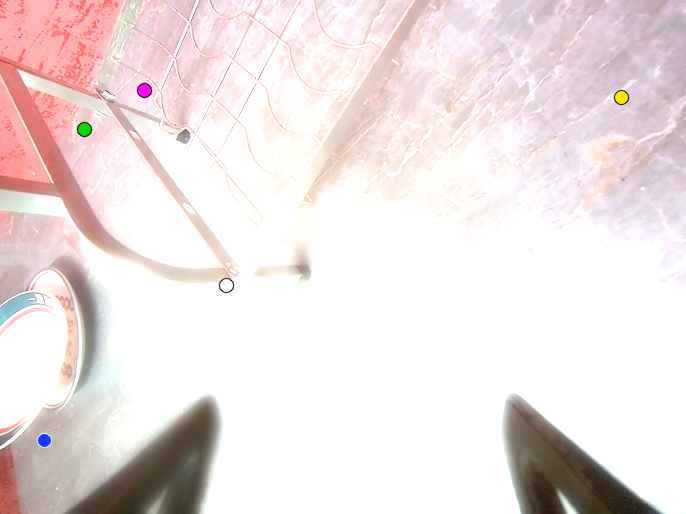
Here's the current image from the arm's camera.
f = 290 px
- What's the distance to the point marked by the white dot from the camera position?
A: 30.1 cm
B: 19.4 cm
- B
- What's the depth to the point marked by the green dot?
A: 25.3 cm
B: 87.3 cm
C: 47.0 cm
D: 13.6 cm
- C
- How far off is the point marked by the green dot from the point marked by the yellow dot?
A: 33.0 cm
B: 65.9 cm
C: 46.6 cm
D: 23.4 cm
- B
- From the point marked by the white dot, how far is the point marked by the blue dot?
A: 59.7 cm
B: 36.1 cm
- A
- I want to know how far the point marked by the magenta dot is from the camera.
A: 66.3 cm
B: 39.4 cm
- B
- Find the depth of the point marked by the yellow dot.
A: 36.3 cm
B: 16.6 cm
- B
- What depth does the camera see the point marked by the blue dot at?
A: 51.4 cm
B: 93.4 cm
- A
